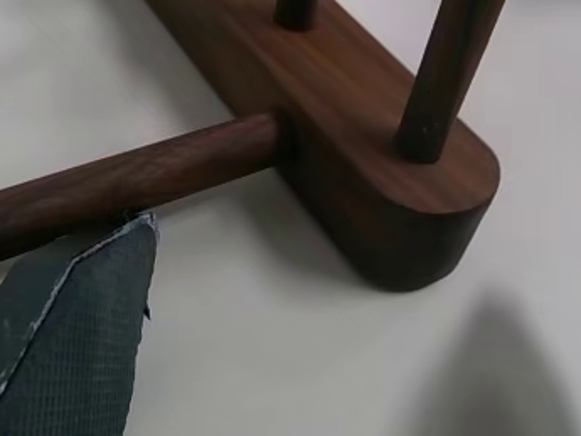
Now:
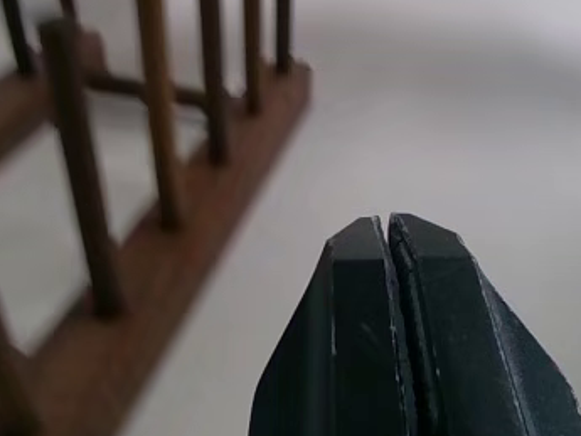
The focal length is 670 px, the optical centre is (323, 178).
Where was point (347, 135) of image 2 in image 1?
out of view
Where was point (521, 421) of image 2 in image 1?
on the gripper
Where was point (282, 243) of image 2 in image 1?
out of view
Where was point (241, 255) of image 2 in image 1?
out of view
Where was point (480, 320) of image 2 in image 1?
on the gripper
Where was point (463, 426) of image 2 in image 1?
on the gripper
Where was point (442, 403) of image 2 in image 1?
on the gripper
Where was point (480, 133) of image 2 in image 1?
out of view
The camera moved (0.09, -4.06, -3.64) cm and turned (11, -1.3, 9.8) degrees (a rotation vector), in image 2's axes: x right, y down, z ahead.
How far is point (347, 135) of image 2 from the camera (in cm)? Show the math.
Same point in image 1: out of view, so can't triangulate
Depth by eye ≈ 28.4 cm
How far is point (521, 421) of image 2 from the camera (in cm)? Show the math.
Same point in image 1: it moves with the camera, so can't triangulate
Depth by eye ≈ 6.2 cm
